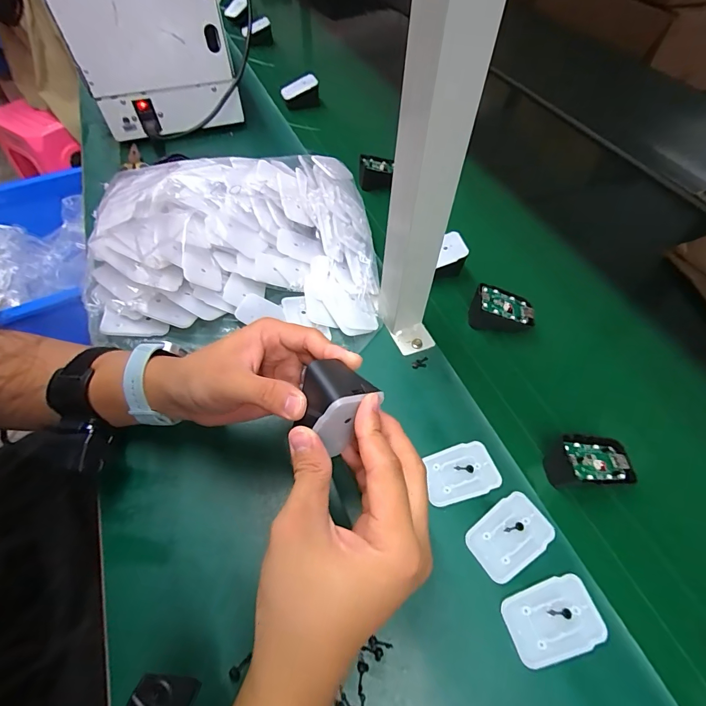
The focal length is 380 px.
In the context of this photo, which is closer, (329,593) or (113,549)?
(329,593)

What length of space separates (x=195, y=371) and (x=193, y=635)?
19.0cm

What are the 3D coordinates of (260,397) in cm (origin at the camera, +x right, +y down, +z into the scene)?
(-5.9, 2.9, 24.5)

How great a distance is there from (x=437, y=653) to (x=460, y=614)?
0.097ft

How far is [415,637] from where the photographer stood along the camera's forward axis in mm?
274

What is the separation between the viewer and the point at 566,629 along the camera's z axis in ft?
0.904

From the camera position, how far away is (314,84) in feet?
2.360

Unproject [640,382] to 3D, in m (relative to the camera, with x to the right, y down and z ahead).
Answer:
(0.298, 0.031, 0.399)

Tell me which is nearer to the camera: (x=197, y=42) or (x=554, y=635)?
(x=554, y=635)

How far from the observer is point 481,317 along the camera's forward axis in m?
0.446

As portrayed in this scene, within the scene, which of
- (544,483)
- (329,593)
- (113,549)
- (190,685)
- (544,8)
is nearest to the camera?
(329,593)

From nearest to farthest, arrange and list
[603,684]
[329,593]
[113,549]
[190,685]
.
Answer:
[329,593] → [190,685] → [603,684] → [113,549]

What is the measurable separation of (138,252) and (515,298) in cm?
41.8

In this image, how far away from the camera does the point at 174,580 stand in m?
0.296

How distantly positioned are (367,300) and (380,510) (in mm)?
281

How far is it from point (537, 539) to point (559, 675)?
3.33 inches

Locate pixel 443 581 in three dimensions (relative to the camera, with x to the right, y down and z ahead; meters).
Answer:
(0.069, 0.174, 0.293)

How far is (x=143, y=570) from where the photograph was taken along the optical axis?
0.972 feet

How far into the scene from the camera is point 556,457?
0.356 meters

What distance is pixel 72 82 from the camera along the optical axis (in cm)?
116.6

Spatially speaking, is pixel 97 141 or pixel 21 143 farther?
pixel 21 143

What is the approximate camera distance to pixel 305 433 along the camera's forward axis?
0.746ft

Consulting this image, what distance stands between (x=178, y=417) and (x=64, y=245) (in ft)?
1.988
